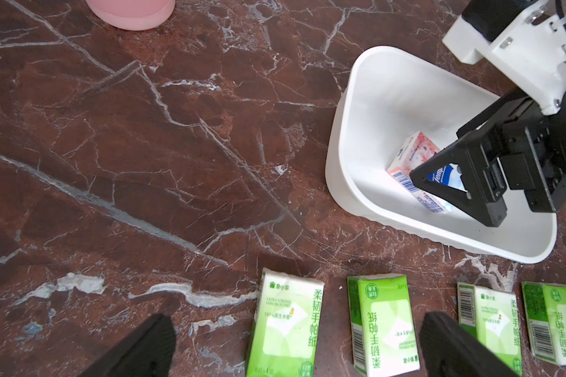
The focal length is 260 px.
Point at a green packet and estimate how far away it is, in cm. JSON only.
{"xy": [281, 351], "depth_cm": 19.9}
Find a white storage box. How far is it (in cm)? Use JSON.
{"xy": [403, 96], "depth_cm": 30.2}
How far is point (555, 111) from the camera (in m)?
0.175
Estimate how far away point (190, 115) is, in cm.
25.6
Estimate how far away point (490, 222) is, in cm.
19.4
